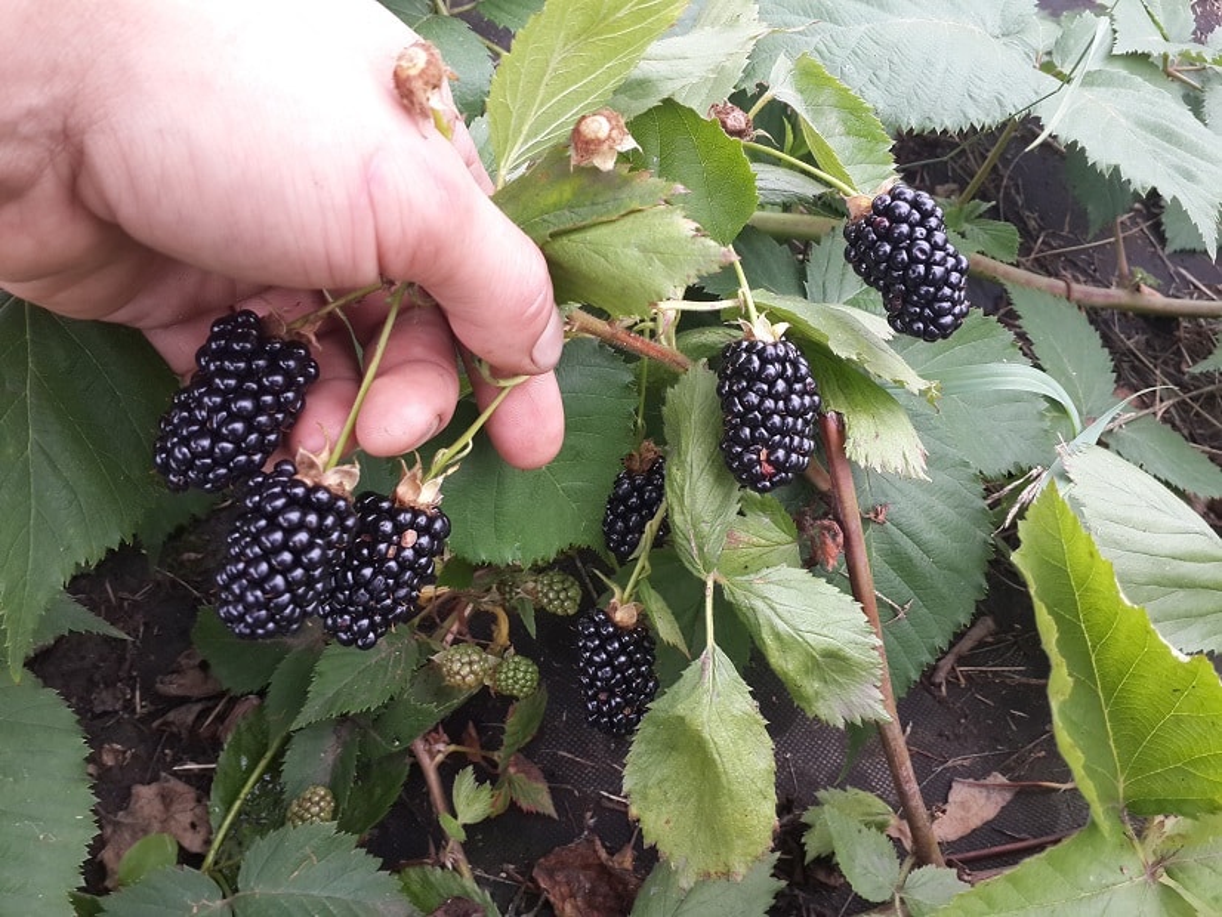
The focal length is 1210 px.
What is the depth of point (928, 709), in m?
0.358
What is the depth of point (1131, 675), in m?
0.209
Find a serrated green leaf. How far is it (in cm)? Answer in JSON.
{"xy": [925, 549], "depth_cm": 30.0}
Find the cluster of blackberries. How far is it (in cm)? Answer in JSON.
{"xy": [290, 506], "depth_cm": 20.1}
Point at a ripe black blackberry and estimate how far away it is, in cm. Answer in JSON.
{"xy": [281, 553], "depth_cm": 19.7}
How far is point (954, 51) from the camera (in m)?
0.328
